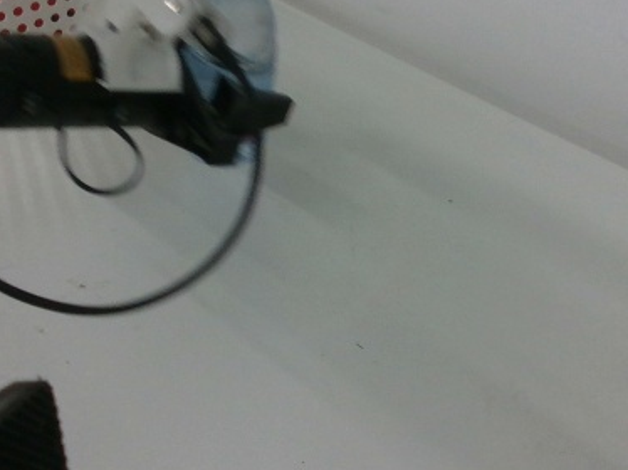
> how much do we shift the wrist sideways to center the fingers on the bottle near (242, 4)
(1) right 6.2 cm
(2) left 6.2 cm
(2)
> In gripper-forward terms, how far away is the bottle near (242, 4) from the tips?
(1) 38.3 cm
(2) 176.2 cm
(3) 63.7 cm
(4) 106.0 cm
(1)
